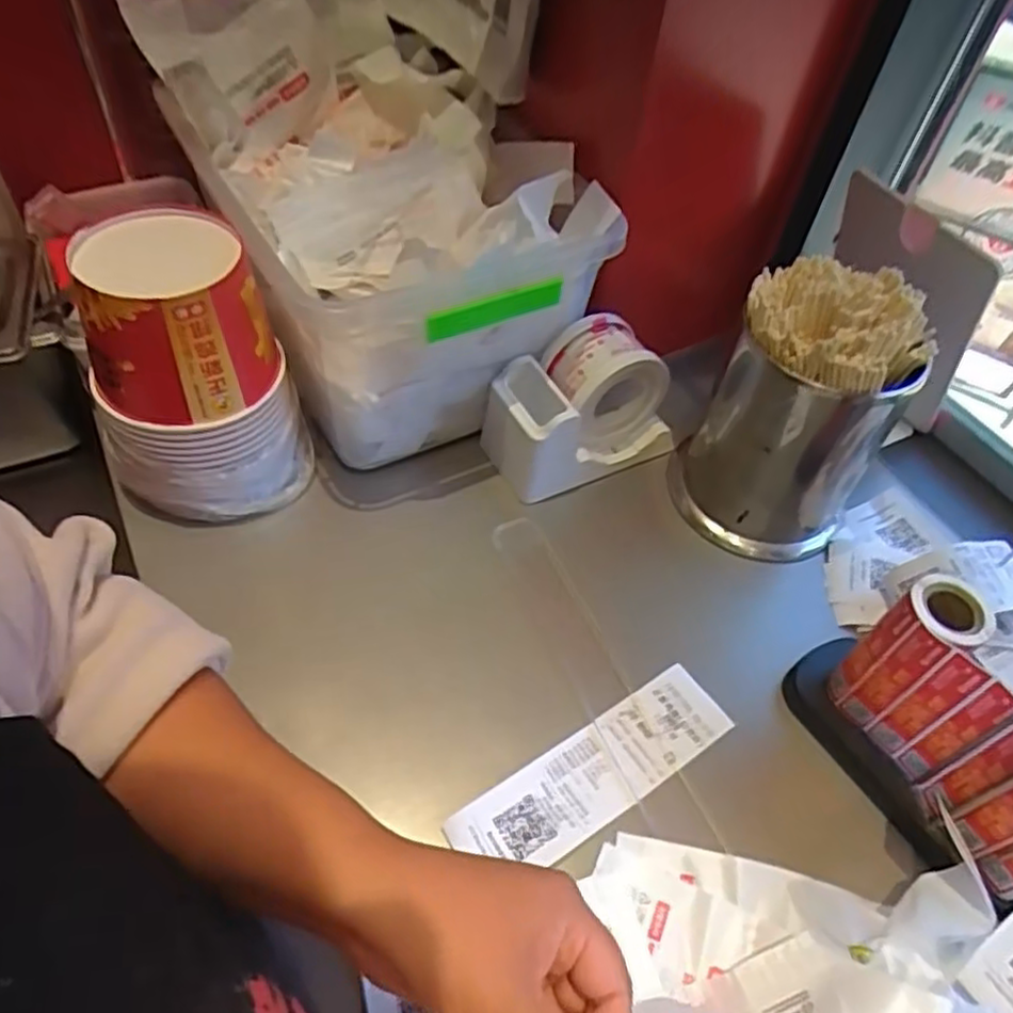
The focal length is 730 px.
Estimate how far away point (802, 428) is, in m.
0.503
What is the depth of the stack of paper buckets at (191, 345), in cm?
52.3
